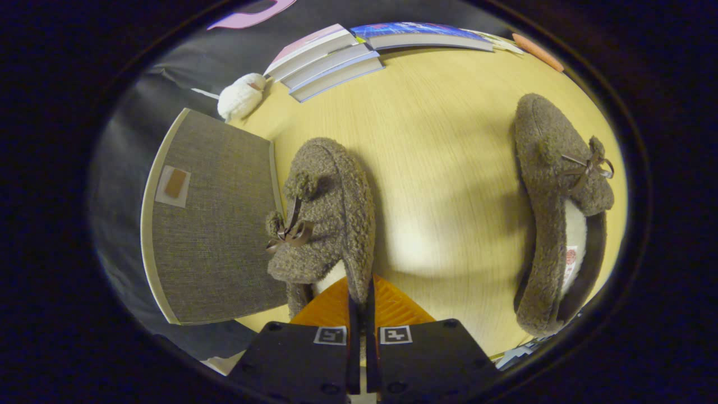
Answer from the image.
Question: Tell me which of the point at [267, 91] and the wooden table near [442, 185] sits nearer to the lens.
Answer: the wooden table near [442, 185]

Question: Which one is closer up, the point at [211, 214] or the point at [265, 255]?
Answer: the point at [211, 214]

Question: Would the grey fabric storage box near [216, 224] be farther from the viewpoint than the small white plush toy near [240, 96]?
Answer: no

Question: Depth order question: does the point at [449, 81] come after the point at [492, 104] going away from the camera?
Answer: yes

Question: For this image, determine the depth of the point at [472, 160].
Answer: ~14.9 cm

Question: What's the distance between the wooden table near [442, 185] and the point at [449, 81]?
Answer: ~17.5 cm

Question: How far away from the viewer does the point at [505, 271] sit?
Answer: ~12.3 cm

